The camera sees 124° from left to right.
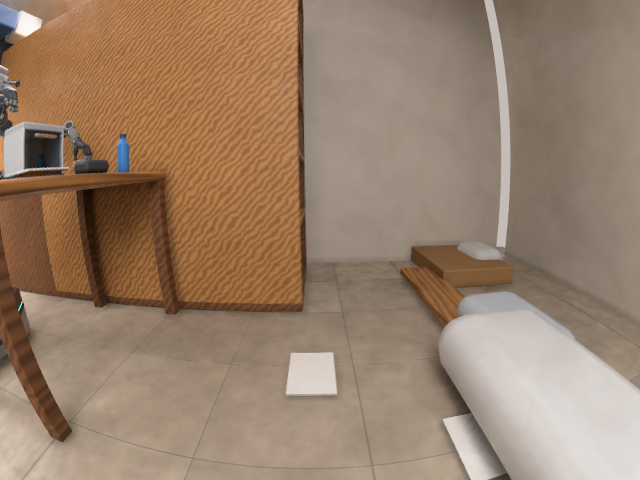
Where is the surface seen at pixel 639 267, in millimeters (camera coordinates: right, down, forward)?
(1717, 148, 917)

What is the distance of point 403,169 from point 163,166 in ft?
5.440

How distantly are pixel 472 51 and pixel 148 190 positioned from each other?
262.4 centimetres

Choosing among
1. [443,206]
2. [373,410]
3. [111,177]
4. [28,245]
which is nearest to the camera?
[373,410]

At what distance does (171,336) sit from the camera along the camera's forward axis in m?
1.160

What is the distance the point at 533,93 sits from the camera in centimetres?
171.5

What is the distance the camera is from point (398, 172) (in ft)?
7.074

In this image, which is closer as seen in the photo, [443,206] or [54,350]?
[54,350]

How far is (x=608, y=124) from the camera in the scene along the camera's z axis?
105.6cm

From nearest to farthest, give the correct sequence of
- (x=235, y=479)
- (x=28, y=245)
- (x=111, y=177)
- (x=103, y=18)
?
(x=235, y=479) → (x=111, y=177) → (x=103, y=18) → (x=28, y=245)

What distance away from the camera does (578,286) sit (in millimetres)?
1422

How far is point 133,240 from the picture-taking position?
135.3 cm

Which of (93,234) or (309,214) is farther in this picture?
(309,214)

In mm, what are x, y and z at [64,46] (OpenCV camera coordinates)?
(-1617, -1224, 1081)

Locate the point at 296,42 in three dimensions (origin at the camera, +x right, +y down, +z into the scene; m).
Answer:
(-0.110, -0.921, 1.169)

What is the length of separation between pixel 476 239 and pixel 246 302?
6.302 ft

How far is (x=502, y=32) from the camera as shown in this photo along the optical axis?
6.173ft

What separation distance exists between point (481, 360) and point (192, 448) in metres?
0.806

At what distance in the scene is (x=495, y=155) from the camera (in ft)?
6.976

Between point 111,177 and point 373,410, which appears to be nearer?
point 373,410

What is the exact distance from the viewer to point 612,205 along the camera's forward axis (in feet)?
3.678

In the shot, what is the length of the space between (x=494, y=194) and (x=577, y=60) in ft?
4.341

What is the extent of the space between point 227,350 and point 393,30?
2460mm
